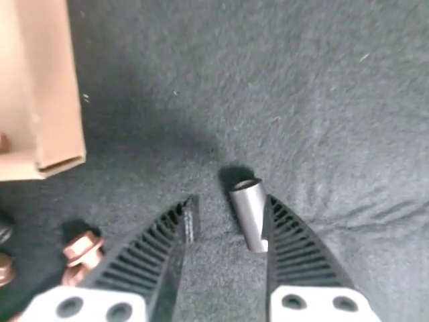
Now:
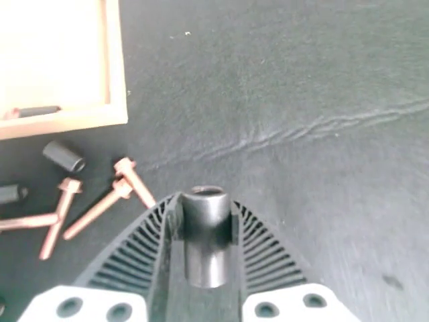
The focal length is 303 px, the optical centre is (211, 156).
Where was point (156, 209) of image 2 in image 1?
on the gripper
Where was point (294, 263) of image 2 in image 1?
on the gripper
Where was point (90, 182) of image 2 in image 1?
[25, 262]
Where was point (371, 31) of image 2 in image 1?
out of view
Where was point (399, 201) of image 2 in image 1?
out of view
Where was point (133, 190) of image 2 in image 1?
hidden
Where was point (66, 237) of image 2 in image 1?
out of view
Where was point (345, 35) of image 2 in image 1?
out of view
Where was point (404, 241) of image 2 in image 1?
out of view
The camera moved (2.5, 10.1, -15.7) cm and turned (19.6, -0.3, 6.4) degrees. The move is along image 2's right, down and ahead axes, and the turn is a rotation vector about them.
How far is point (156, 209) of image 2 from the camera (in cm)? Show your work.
In image 1: it moves with the camera, so can't triangulate
Estimated depth: about 12.2 cm
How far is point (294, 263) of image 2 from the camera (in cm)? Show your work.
In image 1: it moves with the camera, so can't triangulate
Estimated depth: about 9.1 cm
